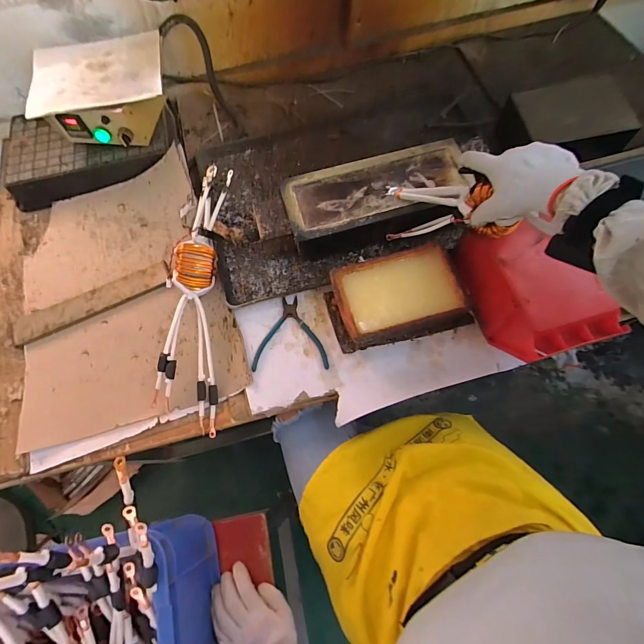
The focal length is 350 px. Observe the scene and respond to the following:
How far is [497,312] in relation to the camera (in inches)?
21.76

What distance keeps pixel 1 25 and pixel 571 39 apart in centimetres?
133.4

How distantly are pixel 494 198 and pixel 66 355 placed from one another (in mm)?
767

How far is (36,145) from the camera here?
0.764m

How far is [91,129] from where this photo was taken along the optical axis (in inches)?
27.99

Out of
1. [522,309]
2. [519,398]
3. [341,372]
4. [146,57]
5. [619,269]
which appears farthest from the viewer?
[519,398]

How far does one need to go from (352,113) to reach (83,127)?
58.3 cm

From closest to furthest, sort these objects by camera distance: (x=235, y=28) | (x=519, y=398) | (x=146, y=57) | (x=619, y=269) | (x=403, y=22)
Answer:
(x=619, y=269), (x=146, y=57), (x=235, y=28), (x=403, y=22), (x=519, y=398)

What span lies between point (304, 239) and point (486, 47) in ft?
2.661

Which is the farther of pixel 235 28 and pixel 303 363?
pixel 235 28

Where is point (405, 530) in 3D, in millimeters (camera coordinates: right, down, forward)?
(112, 281, 468)

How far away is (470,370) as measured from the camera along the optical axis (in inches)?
23.39

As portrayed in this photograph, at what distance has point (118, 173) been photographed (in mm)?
759

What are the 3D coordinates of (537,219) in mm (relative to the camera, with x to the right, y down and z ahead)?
(297, -140, 476)

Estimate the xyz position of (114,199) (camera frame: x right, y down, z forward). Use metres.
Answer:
(-0.458, -0.270, 0.767)

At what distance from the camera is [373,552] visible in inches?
18.63

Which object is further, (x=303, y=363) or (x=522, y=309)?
(x=303, y=363)

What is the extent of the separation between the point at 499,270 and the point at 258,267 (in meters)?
0.420

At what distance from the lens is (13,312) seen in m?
0.684

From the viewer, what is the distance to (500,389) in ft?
5.095

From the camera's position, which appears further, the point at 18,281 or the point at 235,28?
the point at 235,28

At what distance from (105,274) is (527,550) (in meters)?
0.795

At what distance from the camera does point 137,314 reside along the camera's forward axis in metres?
0.672
